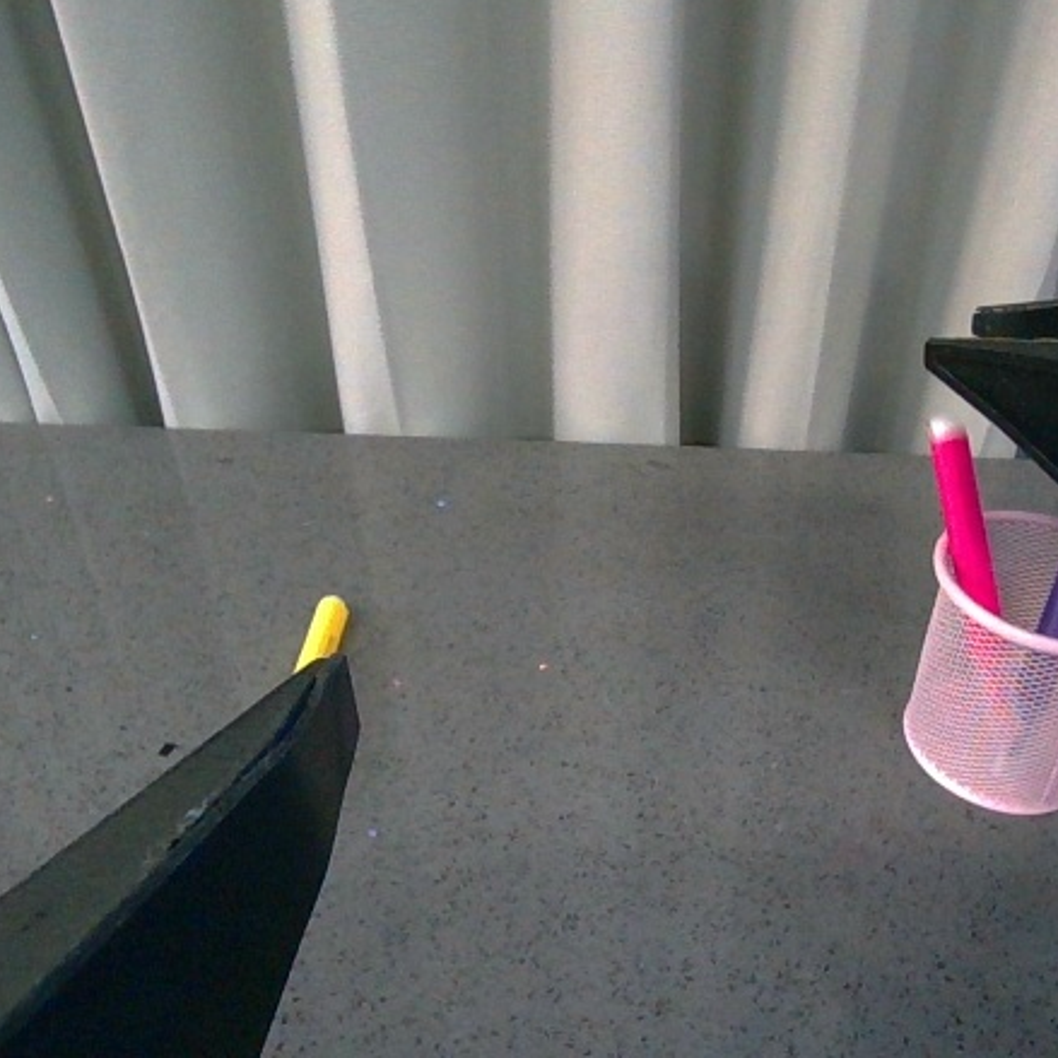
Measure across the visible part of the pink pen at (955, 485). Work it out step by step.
Actual size ~ 7.5 cm
Edge pixels: (943, 419), (979, 604)
Size in pixels = sqrt((979 - 943)**2 + (604 - 419)**2) = 188 px
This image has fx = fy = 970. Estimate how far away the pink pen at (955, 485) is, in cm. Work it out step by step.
Distance = focal length * actual size / size in pixels = 970 * 7.5 / 188 = 38.7 cm
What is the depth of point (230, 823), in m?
0.075
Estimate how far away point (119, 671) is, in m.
0.459
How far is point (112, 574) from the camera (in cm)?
52.5
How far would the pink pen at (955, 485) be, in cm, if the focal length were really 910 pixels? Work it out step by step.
Distance = focal length * actual size / size in pixels = 910 * 7.5 / 188 = 36.3 cm
